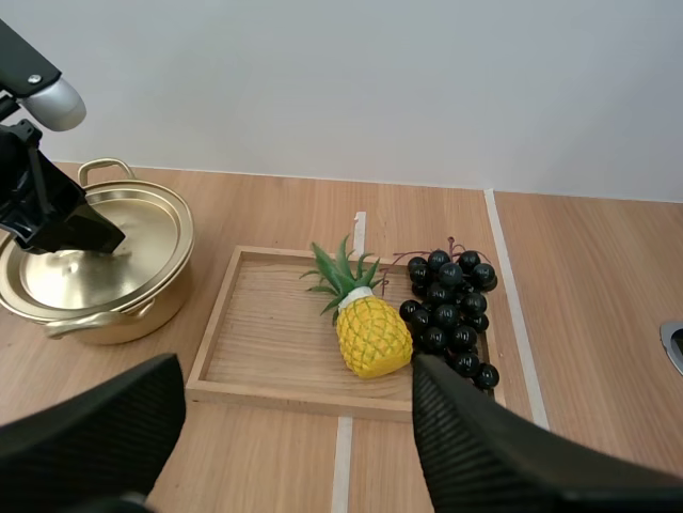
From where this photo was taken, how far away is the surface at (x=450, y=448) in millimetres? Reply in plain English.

In camera coordinates, the surface at (x=450, y=448) has a depth of 85 mm.

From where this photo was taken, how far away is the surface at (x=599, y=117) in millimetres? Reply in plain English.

In camera coordinates, the surface at (x=599, y=117) has a depth of 454 mm.

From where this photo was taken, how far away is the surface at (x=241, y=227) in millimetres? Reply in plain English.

In camera coordinates, the surface at (x=241, y=227) has a depth of 491 mm.

